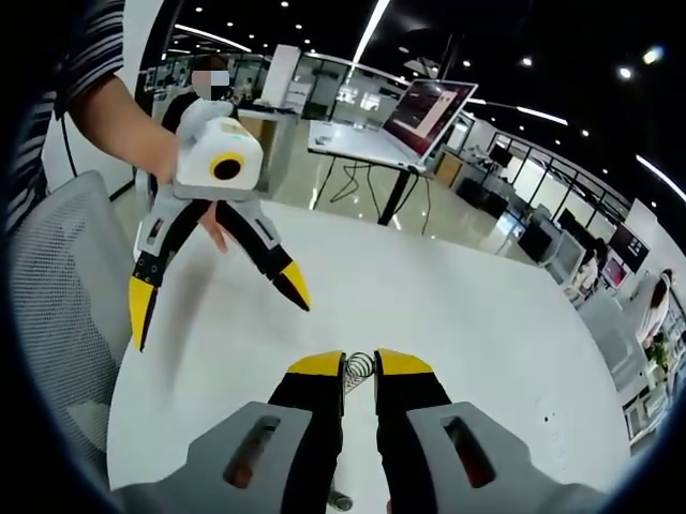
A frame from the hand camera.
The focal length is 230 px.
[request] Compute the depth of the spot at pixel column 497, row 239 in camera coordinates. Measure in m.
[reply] About 3.393 m.
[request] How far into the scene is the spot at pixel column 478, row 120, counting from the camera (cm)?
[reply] It's about 438.9 cm away.
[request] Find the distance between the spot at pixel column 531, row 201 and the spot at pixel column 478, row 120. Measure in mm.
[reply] Estimated: 2421 mm.
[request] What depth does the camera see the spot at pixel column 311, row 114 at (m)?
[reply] It's about 4.450 m away.
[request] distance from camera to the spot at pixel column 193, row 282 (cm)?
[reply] I'd say 24.3 cm.
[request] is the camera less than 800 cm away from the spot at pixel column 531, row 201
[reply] yes
